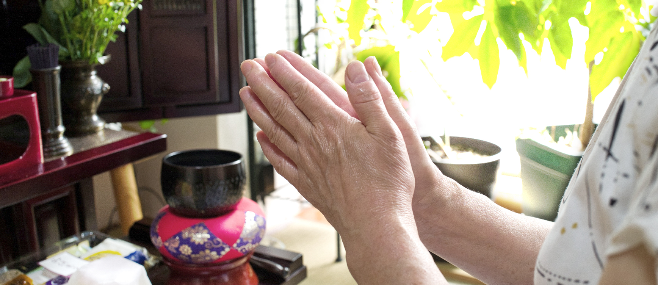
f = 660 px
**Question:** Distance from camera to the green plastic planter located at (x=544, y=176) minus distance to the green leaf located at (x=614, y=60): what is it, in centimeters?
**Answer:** 41 cm

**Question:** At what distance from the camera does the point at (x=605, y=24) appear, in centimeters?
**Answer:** 112 cm

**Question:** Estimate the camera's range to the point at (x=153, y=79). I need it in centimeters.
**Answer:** 154 cm

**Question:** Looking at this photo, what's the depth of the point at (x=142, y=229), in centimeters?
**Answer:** 138 cm

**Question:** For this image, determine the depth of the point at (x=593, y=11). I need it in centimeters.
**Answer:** 112 cm

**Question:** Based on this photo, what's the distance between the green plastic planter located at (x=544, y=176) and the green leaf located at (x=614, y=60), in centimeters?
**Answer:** 47 cm

